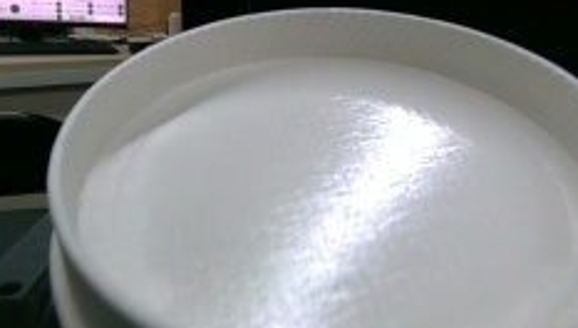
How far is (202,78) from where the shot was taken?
0.10 meters

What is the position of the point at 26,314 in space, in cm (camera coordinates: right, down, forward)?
(-3.5, 2.0, 7.0)

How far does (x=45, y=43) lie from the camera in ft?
5.47

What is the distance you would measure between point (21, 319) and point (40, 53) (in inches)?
65.17

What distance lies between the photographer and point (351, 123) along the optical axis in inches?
3.83

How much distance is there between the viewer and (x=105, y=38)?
73.40 inches

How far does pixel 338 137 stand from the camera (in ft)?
0.31

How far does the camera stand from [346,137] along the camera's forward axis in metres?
0.09

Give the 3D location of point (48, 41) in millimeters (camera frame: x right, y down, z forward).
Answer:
(-771, -393, 1700)

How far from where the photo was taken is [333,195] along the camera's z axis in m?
0.08

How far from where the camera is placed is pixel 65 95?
151.6 cm

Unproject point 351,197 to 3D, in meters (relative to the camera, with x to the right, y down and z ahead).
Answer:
(0.010, 0.005, 0.084)

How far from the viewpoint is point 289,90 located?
0.339 feet
